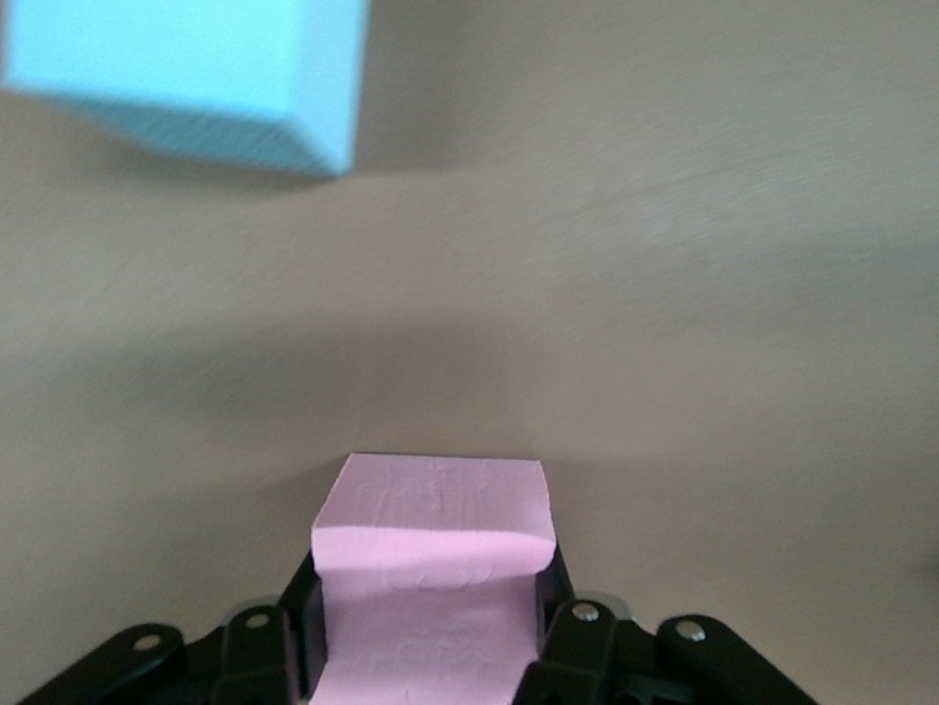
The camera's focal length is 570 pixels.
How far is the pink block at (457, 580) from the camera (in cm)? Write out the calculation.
True size ~ 4.7 cm
Opposite edges: (323, 580), (533, 580)
Size in pixels = 533 - 323 = 210 px
Distance from the camera = focal length * true size / size in pixels = 570 * 4.7 / 210 = 12.8 cm
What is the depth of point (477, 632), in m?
0.127
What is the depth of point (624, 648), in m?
0.109
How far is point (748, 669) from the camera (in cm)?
9.5
